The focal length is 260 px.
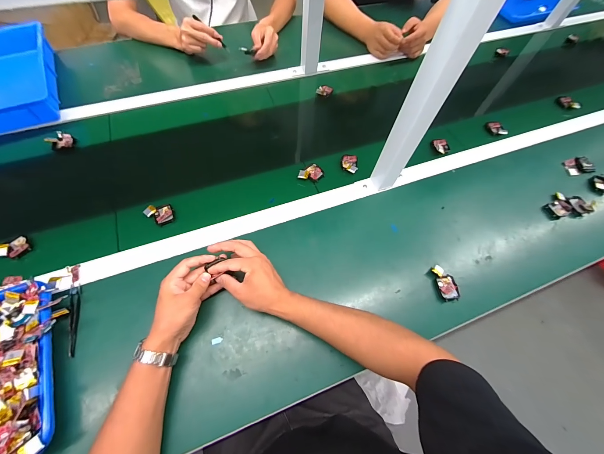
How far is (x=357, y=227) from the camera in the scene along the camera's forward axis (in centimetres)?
52.4

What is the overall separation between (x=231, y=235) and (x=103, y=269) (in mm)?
231

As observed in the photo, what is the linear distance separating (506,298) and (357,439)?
0.41m

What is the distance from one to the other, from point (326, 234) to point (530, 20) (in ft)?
3.72

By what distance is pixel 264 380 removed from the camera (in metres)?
0.40

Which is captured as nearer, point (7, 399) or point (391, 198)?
point (7, 399)

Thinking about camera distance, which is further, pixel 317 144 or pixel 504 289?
pixel 317 144

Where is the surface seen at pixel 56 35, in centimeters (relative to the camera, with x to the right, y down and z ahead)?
(-157.5, -122.4, 164.3)

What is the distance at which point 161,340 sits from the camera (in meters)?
0.36

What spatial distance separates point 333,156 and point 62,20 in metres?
2.22

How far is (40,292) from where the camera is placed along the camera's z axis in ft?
1.31

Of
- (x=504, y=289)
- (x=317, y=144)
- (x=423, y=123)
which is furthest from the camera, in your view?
(x=317, y=144)

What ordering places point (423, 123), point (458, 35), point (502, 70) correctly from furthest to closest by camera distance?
1. point (502, 70)
2. point (423, 123)
3. point (458, 35)

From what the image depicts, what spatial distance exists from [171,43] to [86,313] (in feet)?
2.42

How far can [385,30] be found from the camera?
2.399 feet

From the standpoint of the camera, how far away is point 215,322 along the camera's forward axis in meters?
0.43

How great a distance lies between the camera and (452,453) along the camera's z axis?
64.9 cm

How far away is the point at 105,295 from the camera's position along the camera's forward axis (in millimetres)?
449

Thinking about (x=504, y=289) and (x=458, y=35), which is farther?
(x=504, y=289)

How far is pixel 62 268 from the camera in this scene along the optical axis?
1.476ft

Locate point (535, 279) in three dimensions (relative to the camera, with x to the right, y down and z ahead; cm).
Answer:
(45.9, 10.2, 50.4)

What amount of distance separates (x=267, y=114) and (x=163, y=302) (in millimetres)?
939

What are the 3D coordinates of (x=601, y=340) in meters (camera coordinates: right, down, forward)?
(1.192, 0.452, 1.021)
